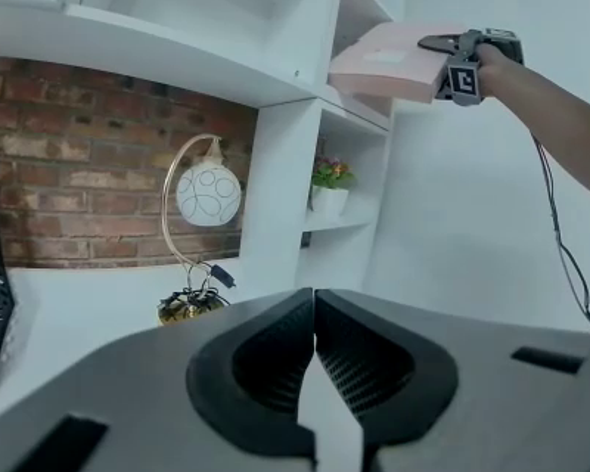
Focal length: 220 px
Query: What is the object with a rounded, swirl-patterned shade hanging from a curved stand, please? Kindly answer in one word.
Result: Lamp
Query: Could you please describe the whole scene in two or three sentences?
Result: The view shows pale shelving beside a brick wall, with a few decorative items on display. At the upper right, an arm with a gripper device holds a flat, pale pink object near a shelf. The dark-tipped jaws of another gripper fill the bottom of the view.
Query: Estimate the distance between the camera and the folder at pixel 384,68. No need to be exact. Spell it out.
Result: Twenty-nine centimetres.
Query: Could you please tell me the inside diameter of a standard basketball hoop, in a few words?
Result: 18 inches (about 46 cm)
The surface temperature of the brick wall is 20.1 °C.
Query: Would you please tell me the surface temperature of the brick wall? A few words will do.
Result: 20.1 °C
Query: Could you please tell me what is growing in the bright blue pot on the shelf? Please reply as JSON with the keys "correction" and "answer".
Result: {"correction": "The pot on the shelf is white, not bright blue.", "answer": "A leafy green plant with reddish and orange flowers"}
